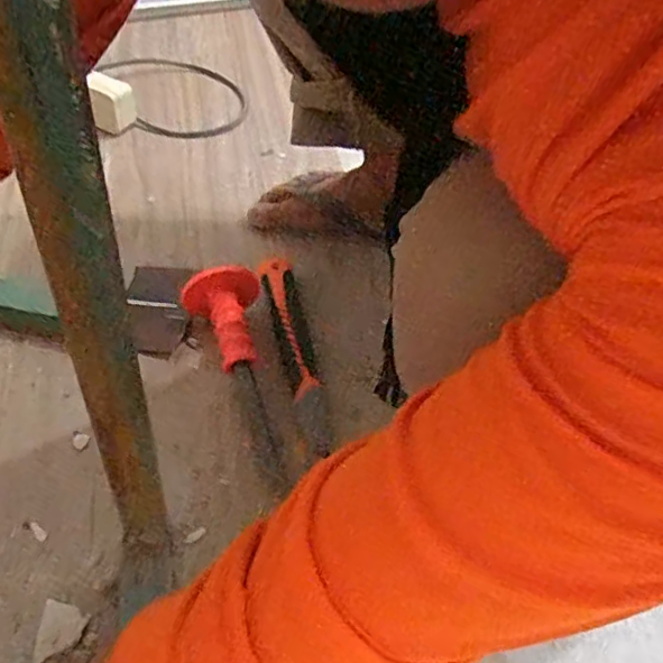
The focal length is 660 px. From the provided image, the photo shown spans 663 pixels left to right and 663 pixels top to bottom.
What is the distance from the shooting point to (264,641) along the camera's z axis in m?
0.239

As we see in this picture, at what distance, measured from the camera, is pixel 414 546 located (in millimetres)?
213

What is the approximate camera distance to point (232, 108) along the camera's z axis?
3.154 feet

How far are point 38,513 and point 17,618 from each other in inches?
3.45

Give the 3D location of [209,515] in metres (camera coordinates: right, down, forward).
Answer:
(-0.104, 0.156, 0.546)

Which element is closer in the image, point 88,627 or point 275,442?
point 88,627

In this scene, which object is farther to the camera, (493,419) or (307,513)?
(307,513)

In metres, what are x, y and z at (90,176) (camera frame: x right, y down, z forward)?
(-0.101, -0.064, 0.278)

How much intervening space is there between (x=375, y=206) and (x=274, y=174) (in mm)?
235

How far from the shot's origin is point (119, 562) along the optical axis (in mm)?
496

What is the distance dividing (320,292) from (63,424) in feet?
0.916

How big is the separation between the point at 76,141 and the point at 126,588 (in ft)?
1.161

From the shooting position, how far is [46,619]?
46.4 centimetres

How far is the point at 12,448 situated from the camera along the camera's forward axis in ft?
1.852

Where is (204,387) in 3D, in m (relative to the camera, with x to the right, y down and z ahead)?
(-0.122, 0.054, 0.630)

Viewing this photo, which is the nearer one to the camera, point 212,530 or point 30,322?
point 212,530

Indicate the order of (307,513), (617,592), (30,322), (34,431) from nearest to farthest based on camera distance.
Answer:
(617,592), (307,513), (34,431), (30,322)

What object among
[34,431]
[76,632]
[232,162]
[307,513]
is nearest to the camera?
[307,513]

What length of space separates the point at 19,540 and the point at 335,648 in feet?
1.208

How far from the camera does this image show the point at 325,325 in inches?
25.76

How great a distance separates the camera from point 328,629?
24.2 cm

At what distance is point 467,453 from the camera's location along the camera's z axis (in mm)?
215

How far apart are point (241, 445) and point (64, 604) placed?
0.640 ft
